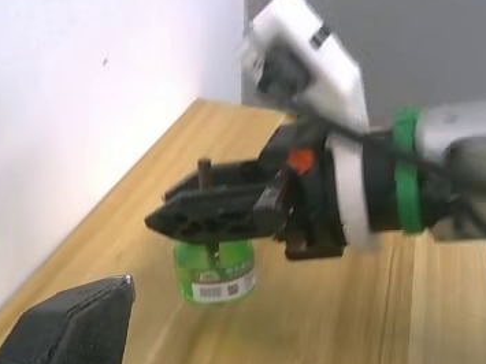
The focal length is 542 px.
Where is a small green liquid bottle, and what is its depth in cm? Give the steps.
Location: (212, 270)
Opposite edges: (177, 273), (255, 272)
Size in the image = sqrt((255 - 177)^2 + (273 - 272)^2) = 78 px
Actual size ≈ 4.0 cm
Depth = focal length * actual size / size in the image = 542 * 4.0 / 78 = 27.8 cm
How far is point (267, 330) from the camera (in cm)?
31.3
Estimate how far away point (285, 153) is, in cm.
24.1
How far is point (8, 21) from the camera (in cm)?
27.8
